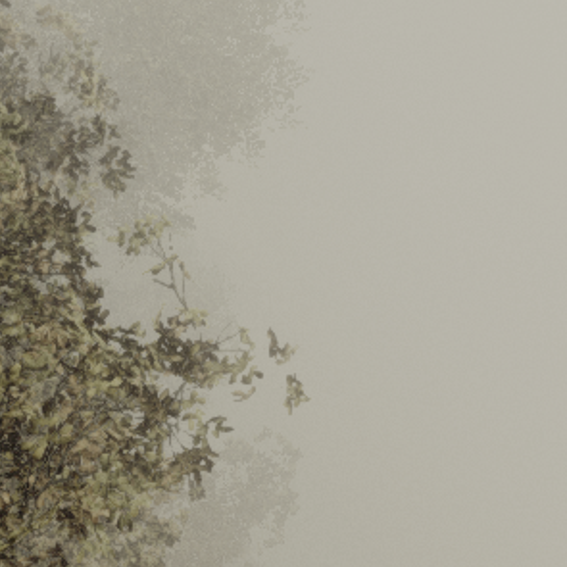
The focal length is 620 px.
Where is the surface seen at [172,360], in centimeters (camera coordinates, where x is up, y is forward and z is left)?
(-71, 650, 116)

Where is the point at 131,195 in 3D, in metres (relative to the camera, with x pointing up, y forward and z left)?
(3.66, 23.89, 6.08)

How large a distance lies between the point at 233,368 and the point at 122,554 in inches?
273

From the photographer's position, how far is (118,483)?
5.99 metres

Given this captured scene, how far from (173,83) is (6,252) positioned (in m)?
13.8

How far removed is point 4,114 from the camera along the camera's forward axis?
6.00 m

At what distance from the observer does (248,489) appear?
90.9 ft

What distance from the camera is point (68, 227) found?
20.4 feet

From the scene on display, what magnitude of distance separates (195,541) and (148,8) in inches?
806

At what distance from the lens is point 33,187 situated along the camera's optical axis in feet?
21.1

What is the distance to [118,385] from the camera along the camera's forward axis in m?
5.86

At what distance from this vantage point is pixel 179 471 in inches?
259

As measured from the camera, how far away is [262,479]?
1139 inches

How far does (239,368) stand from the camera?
23.7 ft

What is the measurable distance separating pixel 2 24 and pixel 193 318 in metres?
5.74

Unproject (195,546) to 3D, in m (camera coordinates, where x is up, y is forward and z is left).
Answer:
(-9.97, 26.45, 3.60)
